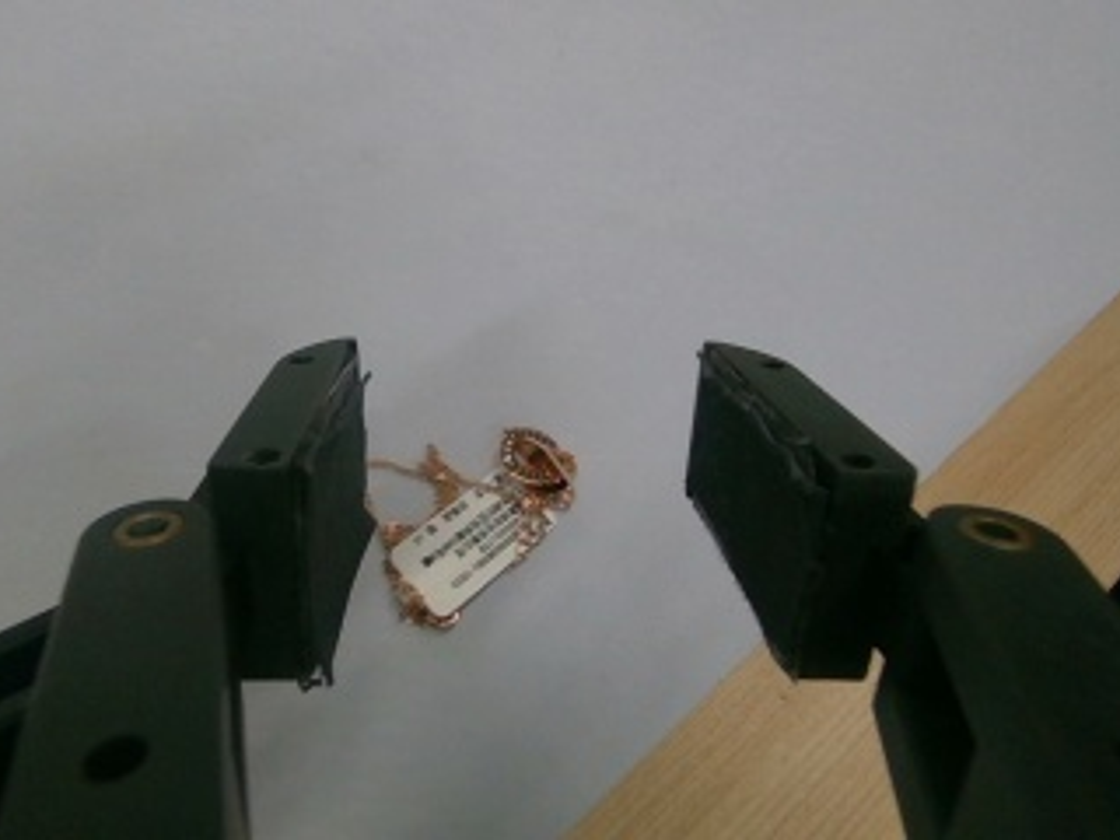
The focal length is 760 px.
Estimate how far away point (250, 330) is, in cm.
14.5
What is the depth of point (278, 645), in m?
0.082
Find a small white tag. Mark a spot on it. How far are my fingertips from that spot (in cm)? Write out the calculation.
Where the fingertips would meet: at (513, 387), depth ≈ 10.8 cm
Small white tag: at (449, 558), depth ≈ 13.6 cm
Forward = object depth - fingertip depth = 13.6 - 10.8 = 2.8 cm
Right of the fingertips ≈ -1.0 cm
Down from the fingertips ≈ 2.9 cm
Straight-line distance = √(forward² + right² + down²) = √(2.8² + (-1.0)² + 2.9²) = 4.2 cm
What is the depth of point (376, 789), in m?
0.122
